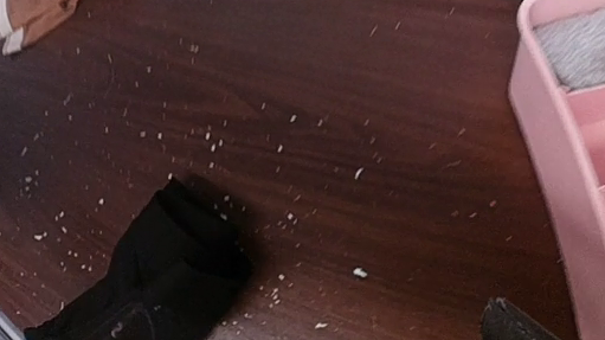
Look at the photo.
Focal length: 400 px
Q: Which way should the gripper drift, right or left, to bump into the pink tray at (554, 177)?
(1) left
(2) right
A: 2
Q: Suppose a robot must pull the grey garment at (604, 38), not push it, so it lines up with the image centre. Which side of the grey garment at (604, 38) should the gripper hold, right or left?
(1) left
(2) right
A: 1
